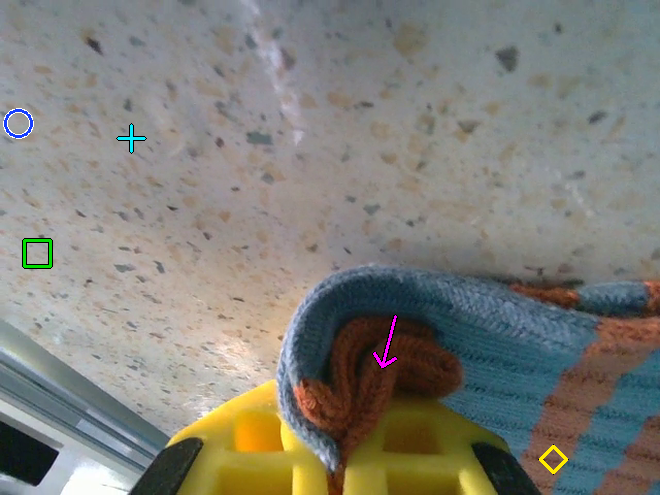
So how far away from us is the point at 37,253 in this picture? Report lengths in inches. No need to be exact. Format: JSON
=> {"estimate_in": 4}
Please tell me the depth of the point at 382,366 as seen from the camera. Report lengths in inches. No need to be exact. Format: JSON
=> {"estimate_in": 3}
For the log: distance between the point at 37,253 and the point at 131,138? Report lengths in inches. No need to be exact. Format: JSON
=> {"estimate_in": 2}
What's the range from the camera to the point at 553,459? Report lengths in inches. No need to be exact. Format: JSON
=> {"estimate_in": 4}
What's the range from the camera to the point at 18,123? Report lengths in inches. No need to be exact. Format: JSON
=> {"estimate_in": 3}
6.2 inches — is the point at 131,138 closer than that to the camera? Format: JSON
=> {"estimate": true}
